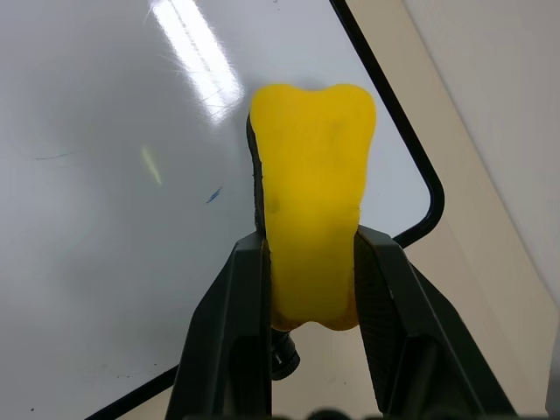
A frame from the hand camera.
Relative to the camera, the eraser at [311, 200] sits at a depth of 9 centimetres.
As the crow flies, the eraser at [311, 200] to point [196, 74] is 6 centimetres.
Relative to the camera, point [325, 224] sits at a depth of 9 centimetres.
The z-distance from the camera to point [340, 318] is 9 centimetres.
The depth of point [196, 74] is 11 centimetres.
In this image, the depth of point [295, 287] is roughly 9 centimetres.
